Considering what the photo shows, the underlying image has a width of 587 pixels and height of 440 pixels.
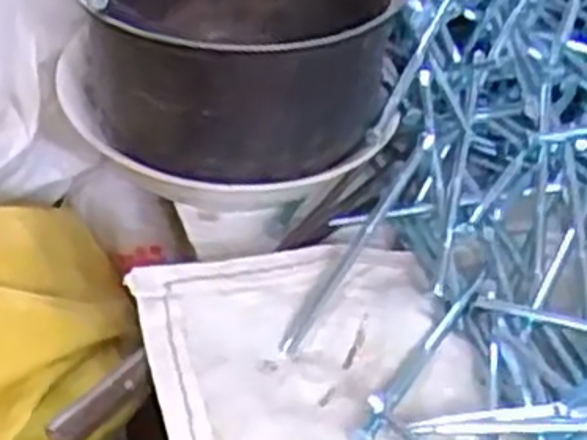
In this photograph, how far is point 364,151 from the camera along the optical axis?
53.6 cm

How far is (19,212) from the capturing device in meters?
0.568

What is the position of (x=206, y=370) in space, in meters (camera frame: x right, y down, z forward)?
(-0.042, 0.073, 0.481)

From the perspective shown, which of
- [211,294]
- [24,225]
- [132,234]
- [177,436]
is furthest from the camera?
[132,234]

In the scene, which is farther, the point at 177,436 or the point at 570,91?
the point at 570,91

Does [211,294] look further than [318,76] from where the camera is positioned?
Yes

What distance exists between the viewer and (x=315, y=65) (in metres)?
0.454

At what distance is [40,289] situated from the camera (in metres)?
0.536

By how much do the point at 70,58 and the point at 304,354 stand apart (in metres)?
0.217

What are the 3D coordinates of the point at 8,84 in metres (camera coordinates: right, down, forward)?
(-0.172, -0.082, 0.601)

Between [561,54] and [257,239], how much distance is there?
0.204 meters

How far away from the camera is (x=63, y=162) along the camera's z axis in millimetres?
651

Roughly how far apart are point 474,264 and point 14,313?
0.821ft

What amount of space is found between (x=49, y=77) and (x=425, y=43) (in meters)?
0.221

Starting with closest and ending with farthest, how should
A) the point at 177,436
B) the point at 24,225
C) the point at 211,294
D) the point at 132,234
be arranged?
the point at 177,436, the point at 211,294, the point at 24,225, the point at 132,234

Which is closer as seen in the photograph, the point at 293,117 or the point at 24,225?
the point at 293,117

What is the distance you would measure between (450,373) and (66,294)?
21.6 centimetres

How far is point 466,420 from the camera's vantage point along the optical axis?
46.0 centimetres

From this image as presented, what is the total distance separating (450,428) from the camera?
45.9cm

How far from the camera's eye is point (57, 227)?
591mm

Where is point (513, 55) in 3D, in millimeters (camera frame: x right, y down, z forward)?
(126, -94, 594)

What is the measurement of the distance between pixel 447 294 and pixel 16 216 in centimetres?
24.2

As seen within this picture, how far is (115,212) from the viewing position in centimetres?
65.2
